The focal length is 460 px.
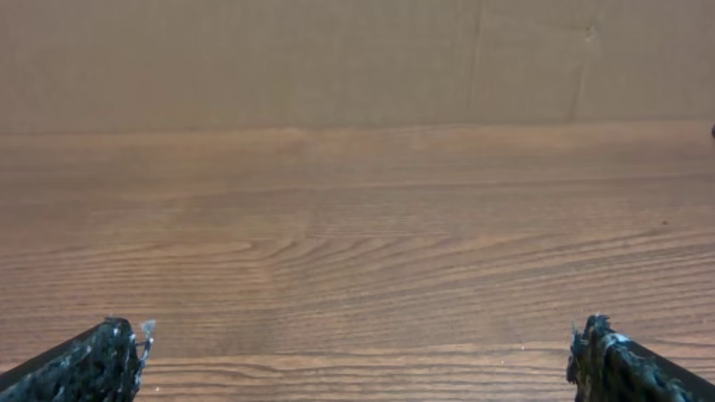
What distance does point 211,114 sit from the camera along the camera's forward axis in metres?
0.616

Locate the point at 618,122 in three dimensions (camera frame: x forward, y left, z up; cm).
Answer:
(61.5, -35.9, 10.7)

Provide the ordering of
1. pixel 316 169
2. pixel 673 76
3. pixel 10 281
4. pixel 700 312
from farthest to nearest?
pixel 673 76, pixel 316 169, pixel 10 281, pixel 700 312

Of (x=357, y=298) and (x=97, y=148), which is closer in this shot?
(x=357, y=298)

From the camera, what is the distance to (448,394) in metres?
0.276

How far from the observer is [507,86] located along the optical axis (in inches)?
23.71

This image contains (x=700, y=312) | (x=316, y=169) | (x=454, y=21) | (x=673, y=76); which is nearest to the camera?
(x=700, y=312)

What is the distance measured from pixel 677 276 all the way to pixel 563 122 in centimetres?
31.3

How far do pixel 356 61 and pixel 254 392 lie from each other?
428mm

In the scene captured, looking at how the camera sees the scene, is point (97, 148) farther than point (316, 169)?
Yes

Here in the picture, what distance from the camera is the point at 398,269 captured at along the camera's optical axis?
1.220 feet

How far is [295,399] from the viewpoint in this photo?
275 millimetres

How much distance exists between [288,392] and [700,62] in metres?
0.659

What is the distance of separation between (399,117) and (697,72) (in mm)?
405

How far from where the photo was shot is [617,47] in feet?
1.893

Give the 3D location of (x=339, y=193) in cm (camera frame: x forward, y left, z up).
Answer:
(47.2, 1.9, 0.8)

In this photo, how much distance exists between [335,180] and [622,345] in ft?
1.383

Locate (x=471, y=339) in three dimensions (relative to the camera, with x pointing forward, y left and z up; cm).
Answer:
(31.0, -7.7, -9.3)

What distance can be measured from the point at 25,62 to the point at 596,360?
0.711 meters

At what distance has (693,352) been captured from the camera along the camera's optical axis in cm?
29.6

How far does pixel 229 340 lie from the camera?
314 mm

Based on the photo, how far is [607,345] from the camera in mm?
88

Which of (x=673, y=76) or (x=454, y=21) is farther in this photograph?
(x=673, y=76)
